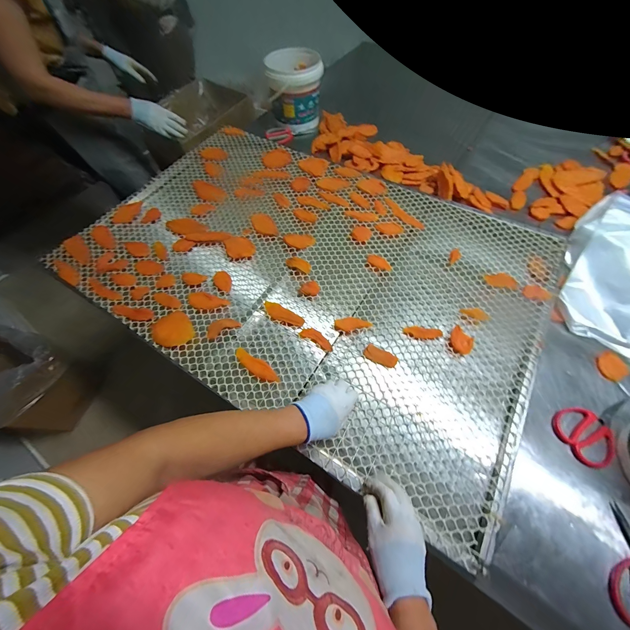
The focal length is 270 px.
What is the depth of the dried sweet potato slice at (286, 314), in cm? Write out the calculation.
Edges: (264, 303), (302, 326)
Actual span ≈ 10.6 cm
Span in the image = sqrt((302 - 264)^2 + (326 - 303)^2) = 44 px
Distance from the camera = focal length * actual span / span in the image = 270 * 10.6 / 44 = 65.0 cm
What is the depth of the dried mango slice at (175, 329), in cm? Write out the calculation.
Edges: (153, 339), (191, 322)
Actual span ≈ 9.9 cm
Span in the image = sqrt((191 - 153)^2 + (339 - 322)^2) = 42 px
Distance from the camera = focal length * actual span / span in the image = 270 * 9.9 / 42 = 63.6 cm
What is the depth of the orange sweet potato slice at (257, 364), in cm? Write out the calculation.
Edges: (235, 354), (279, 380)
Actual span ≈ 11.2 cm
Span in the image = sqrt((279 - 235)^2 + (380 - 354)^2) = 51 px
Distance from the camera = focal length * actual span / span in the image = 270 * 11.2 / 51 = 59.3 cm
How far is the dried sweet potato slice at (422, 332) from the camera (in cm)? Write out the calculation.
Edges: (402, 330), (441, 336)
Actual span ≈ 8.9 cm
Span in the image = sqrt((441 - 402)^2 + (336 - 330)^2) = 39 px
Distance from the camera = focal length * actual span / span in the image = 270 * 8.9 / 39 = 61.6 cm
